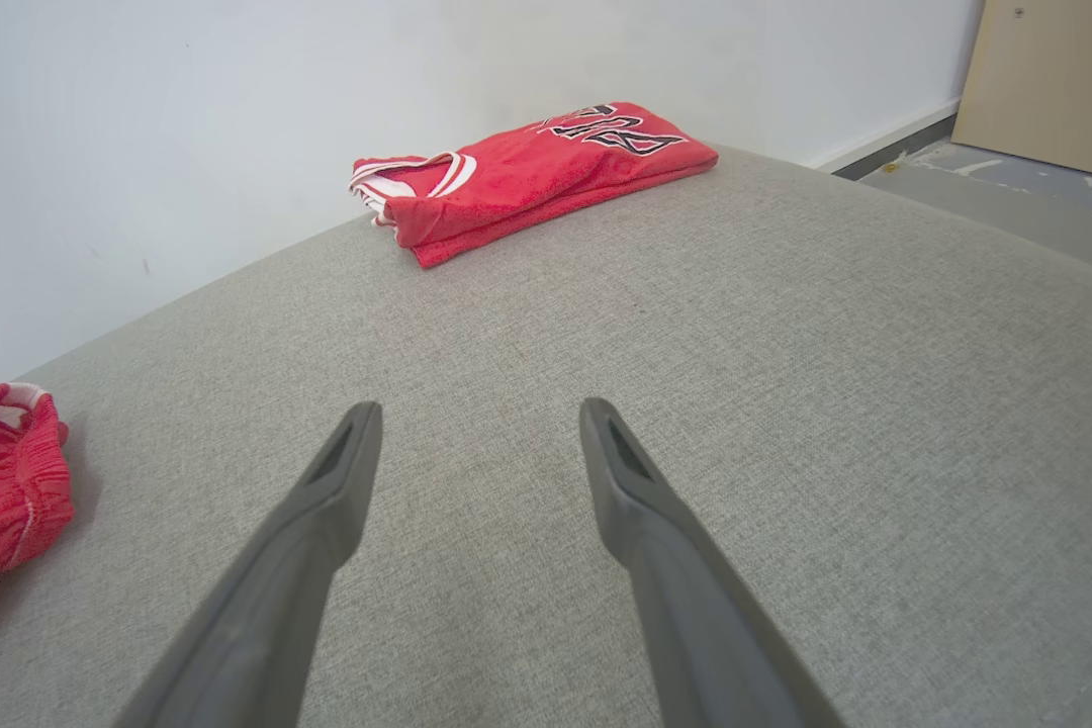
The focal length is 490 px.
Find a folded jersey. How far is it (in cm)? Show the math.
Location: (528, 167)
Endpoints: (376, 217), (703, 142)
Apparent size = √((703 − 376)² + (217 − 142)²) = 335 px
True size ≈ 20.9 cm
Distance = focal length × true size / apparent size = 490 × 20.9 / 335 = 30.6 cm
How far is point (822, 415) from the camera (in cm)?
16.4
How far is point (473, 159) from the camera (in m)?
0.329
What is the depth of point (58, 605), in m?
0.186
